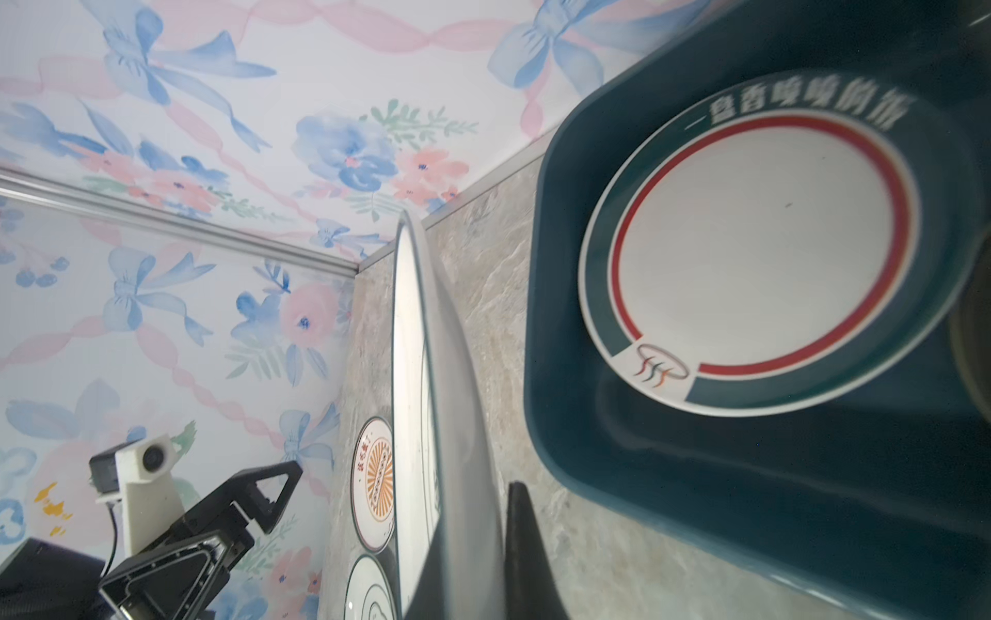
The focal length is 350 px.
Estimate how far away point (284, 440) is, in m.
0.748
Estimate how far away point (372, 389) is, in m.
0.645
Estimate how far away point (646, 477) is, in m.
0.212
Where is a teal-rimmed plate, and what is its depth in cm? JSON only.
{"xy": [779, 248], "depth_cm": 18.1}
